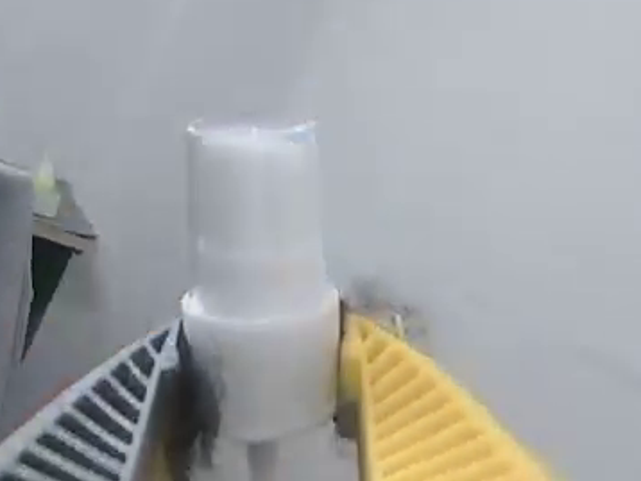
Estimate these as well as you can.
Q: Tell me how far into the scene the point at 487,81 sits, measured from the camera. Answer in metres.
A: 0.895 metres
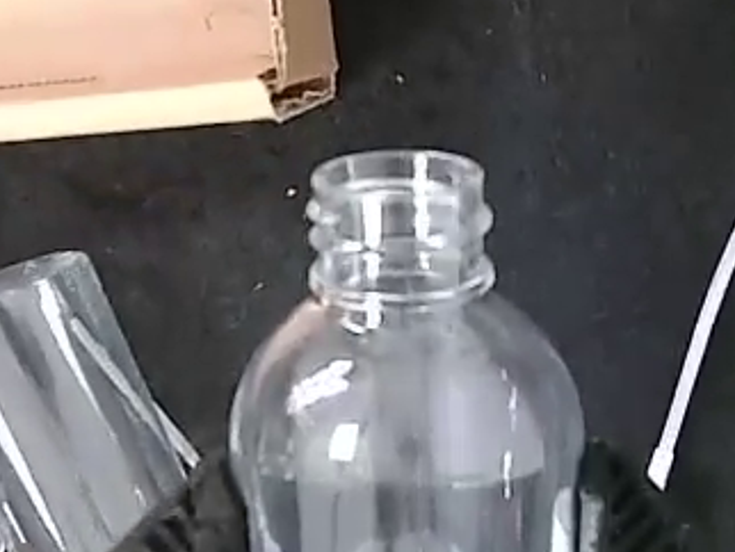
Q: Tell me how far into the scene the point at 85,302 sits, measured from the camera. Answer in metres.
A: 0.237 metres
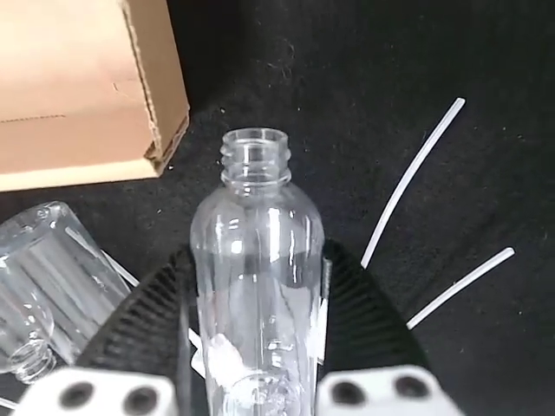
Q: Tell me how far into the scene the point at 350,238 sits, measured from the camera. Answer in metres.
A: 0.189 metres
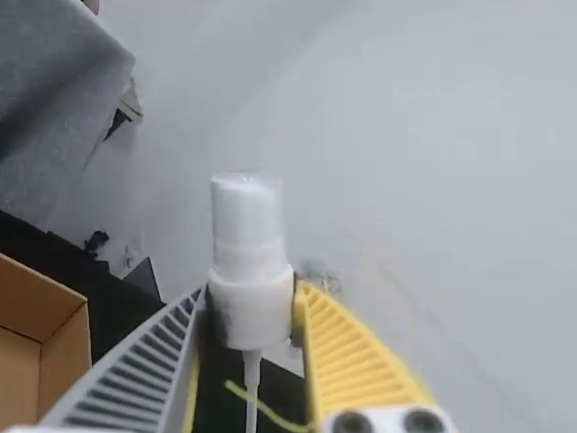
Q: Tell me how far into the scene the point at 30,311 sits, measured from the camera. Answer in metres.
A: 0.307 metres
